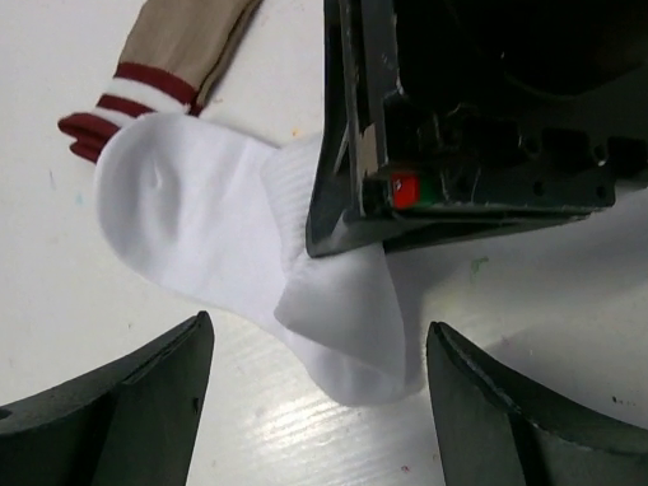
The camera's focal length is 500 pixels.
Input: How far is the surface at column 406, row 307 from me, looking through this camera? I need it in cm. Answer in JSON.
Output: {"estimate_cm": 19.2}
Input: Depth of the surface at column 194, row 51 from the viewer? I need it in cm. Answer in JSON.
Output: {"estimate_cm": 27.5}
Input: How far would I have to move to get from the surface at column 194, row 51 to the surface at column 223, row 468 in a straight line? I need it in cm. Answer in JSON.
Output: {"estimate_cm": 21.2}
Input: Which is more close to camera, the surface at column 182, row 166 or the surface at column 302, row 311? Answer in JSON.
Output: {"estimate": "surface at column 302, row 311"}
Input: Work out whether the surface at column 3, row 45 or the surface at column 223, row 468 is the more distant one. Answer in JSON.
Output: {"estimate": "surface at column 3, row 45"}
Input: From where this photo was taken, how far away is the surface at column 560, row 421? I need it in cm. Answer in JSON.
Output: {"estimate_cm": 7.4}
